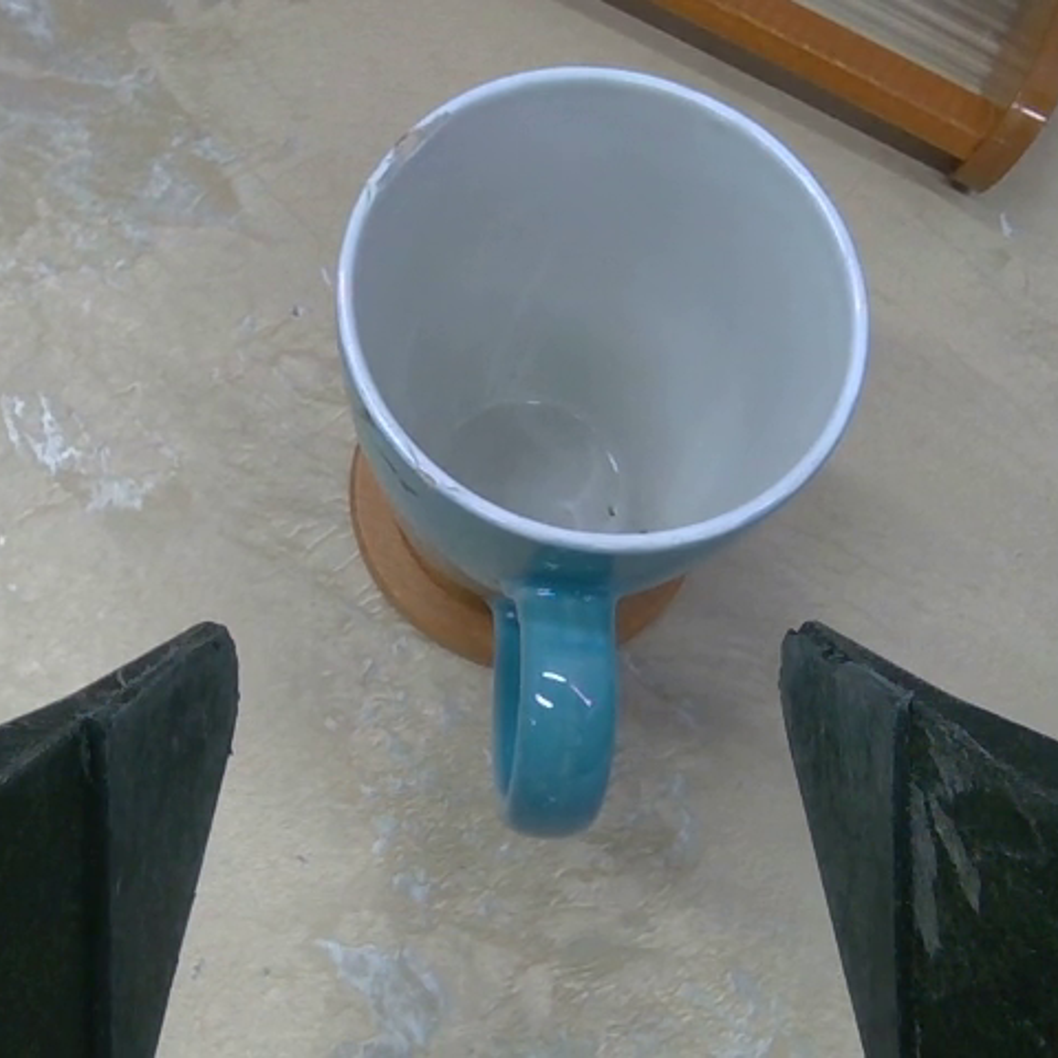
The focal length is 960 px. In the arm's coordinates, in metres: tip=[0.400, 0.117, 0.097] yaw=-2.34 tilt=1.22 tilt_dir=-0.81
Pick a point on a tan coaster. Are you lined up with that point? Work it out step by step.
Tan coaster: pixel (450, 616)
Spot straight below the gripper: (506, 645)
Error right in the picture ≈ -0.007 m
Error up in the picture ≈ 0.023 m
Picture right, in the arm's axes = (cos(yaw), sin(yaw)) = (cos(-2.34), sin(-2.34)) = (-0.696, -0.718)
Picture up, in the arm's axes = (-sin(yaw), cos(yaw)) = (0.718, -0.696)
Move = error right × picture right + error up × picture up = -0.007 × (-0.696, -0.718) + 0.023 × (0.718, -0.696) = (0.021, -0.011) m
Target = tip + move = (0.400, 0.117) + (0.021, -0.011) = (0.421, 0.106) m
Distance to move = √(0.021² + (-0.011)²) = 0.024 m
Lined up (within 0.02 m)? 0.024 ≥ 0.02, so no
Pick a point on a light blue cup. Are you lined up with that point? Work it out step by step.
Light blue cup: pixel (607, 320)
Spot straight below the gripper: (506, 645)
Error right in the picture ≈ 0.022 m
Error up in the picture ≈ 0.076 m
Picture right, in the arm's axes = (cos(yaw), sin(yaw)) = (cos(-2.34), sin(-2.34)) = (-0.696, -0.718)
Picture up, in the arm's axes = (-sin(yaw), cos(yaw)) = (0.718, -0.696)
Move = error right × picture right + error up × picture up = 0.022 × (-0.696, -0.718) + 0.076 × (0.718, -0.696) = (0.039, -0.069) m
Target = tip + move = (0.400, 0.117) + (0.039, -0.069) = (0.439, 0.048) m
Distance to move = √(0.039² + (-0.069)²) = 0.079 m
Lined up (within 0.02 m)? 0.079 ≥ 0.02, so no
